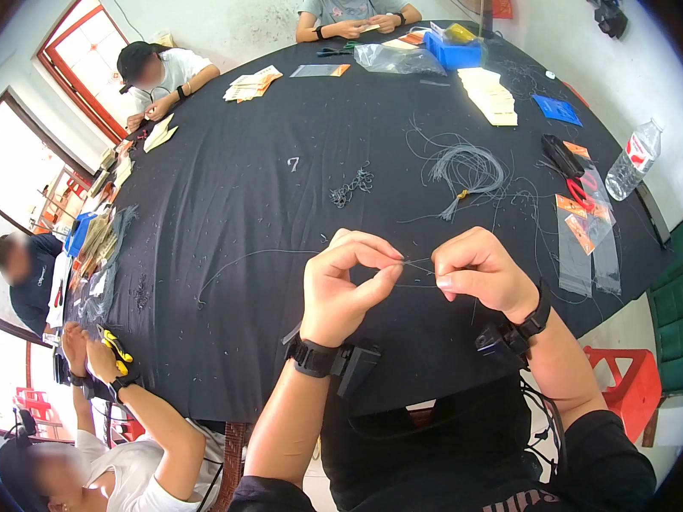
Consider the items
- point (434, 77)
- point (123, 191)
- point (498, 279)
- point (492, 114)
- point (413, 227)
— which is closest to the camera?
point (498, 279)

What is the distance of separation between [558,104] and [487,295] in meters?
0.68

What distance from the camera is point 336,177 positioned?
43.6 centimetres

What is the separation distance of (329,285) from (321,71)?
68.1 cm

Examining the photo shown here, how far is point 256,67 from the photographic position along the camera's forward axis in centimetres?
75.9

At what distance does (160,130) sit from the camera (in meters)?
0.73

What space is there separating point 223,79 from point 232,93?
0.893 feet

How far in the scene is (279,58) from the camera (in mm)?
748

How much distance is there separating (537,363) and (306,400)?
270 millimetres

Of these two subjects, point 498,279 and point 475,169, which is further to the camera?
point 475,169

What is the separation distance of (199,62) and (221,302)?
1.10 metres

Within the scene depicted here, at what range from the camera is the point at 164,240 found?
1.560 ft

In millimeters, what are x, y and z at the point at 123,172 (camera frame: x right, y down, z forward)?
(-799, -313, 674)

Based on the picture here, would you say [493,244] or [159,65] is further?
[159,65]

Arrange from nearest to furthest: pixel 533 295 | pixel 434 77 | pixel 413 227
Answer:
pixel 533 295 → pixel 413 227 → pixel 434 77

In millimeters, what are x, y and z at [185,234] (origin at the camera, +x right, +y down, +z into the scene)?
(-320, -45, 466)

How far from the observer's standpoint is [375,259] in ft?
0.77

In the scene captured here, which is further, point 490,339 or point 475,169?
point 475,169

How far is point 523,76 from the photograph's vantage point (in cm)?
49.1

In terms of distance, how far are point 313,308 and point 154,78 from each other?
1.22 m

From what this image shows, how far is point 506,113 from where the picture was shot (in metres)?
0.41

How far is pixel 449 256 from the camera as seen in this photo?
22.1 cm

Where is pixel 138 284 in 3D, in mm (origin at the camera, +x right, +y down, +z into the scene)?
(-452, 63, 450)
